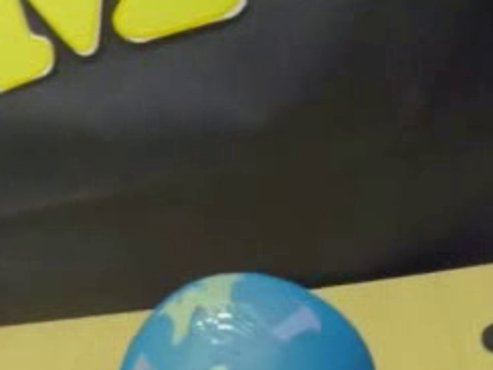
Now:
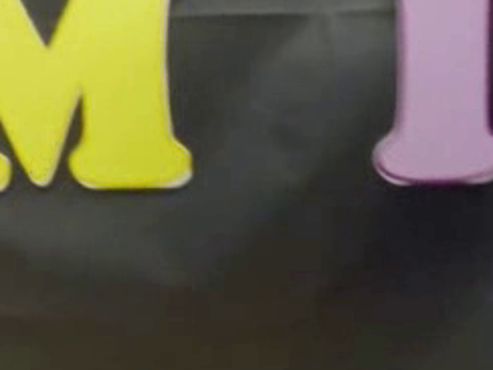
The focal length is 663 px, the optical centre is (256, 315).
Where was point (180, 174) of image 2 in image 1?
[236, 3]
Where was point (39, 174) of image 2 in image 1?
[84, 44]
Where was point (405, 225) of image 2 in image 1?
[490, 17]
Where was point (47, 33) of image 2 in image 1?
out of view
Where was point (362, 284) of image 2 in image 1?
[460, 91]
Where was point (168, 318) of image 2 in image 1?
[259, 162]
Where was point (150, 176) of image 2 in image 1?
[203, 13]
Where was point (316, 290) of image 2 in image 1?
[411, 105]
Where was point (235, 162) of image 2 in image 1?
out of view
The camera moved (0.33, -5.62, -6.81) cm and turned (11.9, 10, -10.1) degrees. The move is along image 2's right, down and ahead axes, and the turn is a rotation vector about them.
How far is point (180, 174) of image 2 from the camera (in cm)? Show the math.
In image 1: (236, 3)
Lens distortion: too large to triangulate
Depth by eye: about 79.0 cm
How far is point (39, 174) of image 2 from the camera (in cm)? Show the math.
In image 1: (84, 44)
Lens distortion: too large to triangulate
Depth by eye: about 80.1 cm
